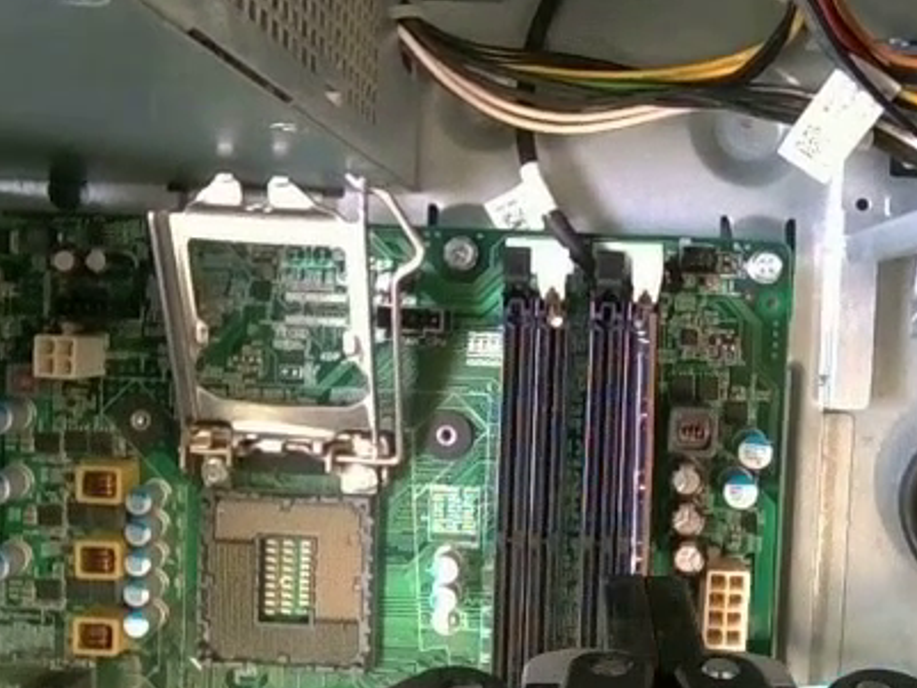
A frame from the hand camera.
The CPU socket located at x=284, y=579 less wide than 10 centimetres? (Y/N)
Y
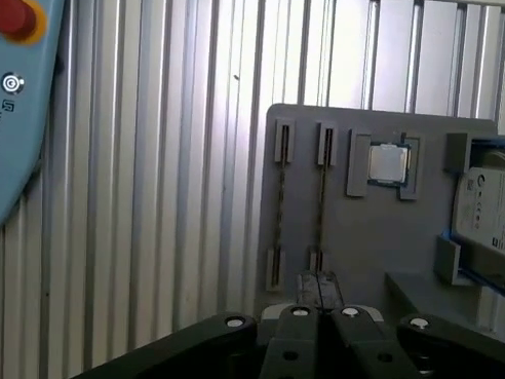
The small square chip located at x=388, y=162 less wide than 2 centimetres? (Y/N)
N
